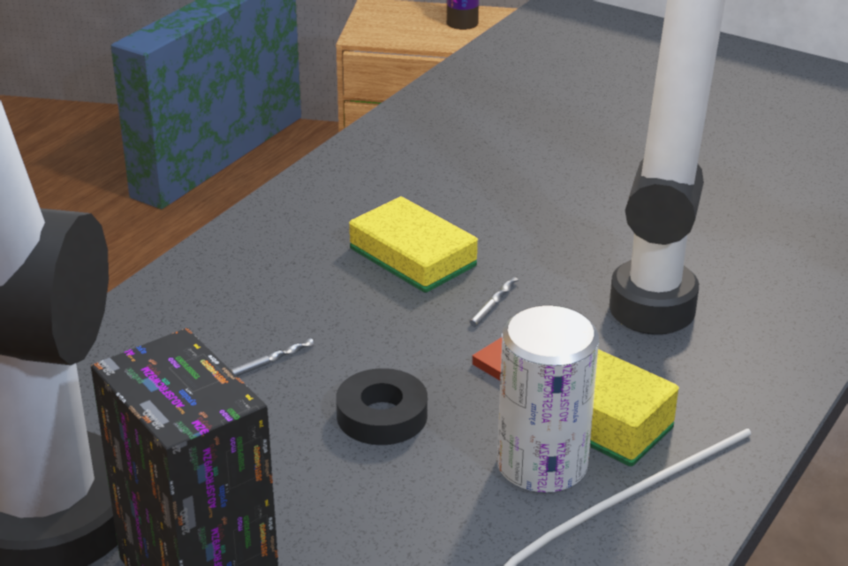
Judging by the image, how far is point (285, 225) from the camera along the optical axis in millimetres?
1348

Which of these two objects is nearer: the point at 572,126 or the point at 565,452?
the point at 565,452

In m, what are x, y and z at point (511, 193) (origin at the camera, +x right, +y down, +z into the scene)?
(0.083, -0.085, 1.398)

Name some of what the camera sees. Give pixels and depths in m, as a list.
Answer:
- box (185, 457): 0.850 m

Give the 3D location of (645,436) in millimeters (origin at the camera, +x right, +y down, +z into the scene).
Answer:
(161, 111, 1071)

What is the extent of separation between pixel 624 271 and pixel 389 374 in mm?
229

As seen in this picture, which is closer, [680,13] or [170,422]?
[170,422]

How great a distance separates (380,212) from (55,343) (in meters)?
0.48

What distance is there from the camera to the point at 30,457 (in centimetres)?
94.9

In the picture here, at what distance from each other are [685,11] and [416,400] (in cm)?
34.7

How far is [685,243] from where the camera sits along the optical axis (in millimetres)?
1188

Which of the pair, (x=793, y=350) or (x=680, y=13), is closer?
(x=680, y=13)

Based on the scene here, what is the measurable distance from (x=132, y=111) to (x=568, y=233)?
1893mm

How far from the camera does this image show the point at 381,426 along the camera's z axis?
1.08 m

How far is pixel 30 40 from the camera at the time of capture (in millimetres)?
3505

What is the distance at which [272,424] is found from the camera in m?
1.11

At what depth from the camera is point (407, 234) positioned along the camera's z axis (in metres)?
1.28

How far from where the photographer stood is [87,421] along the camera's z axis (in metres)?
1.11
